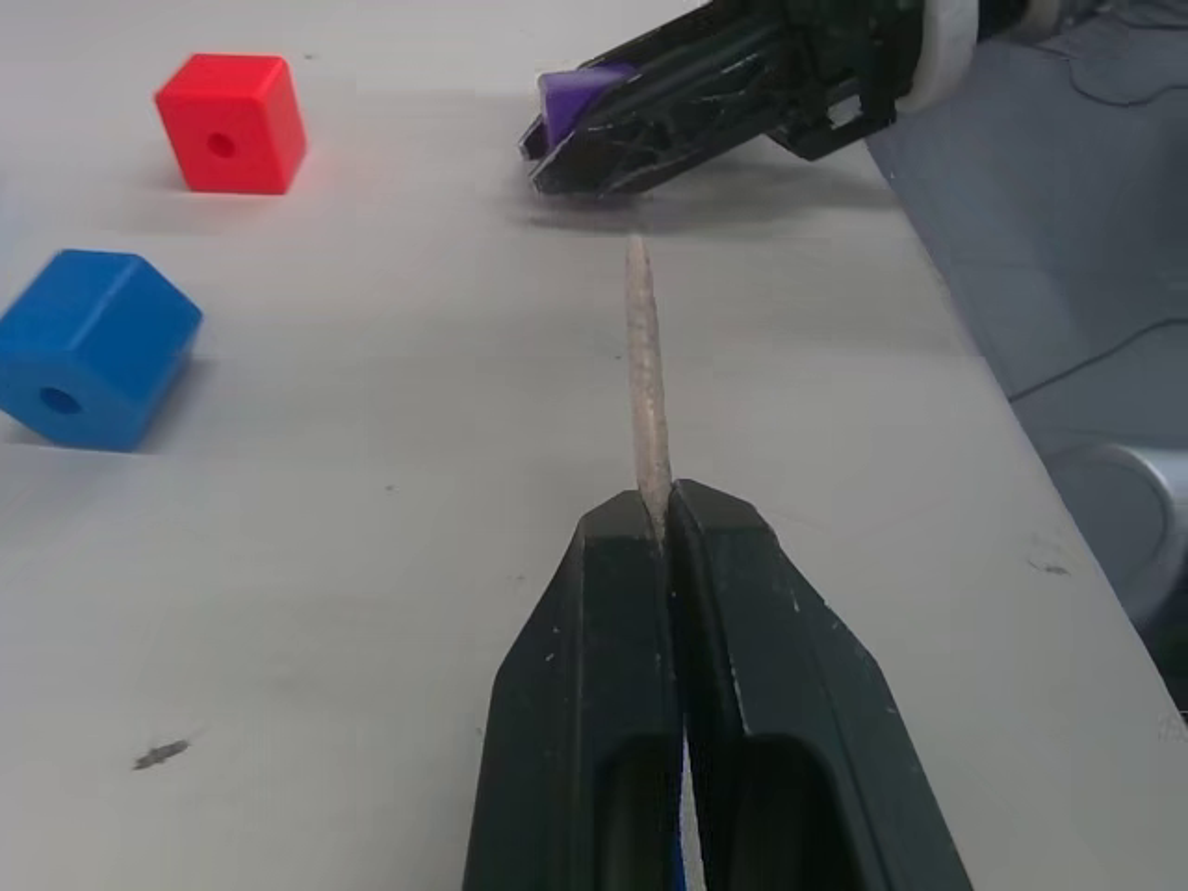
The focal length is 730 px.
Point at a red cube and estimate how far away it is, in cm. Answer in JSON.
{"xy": [229, 123], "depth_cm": 19.7}
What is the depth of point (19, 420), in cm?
14.2
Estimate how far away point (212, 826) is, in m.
0.10
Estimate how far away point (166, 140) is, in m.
0.23
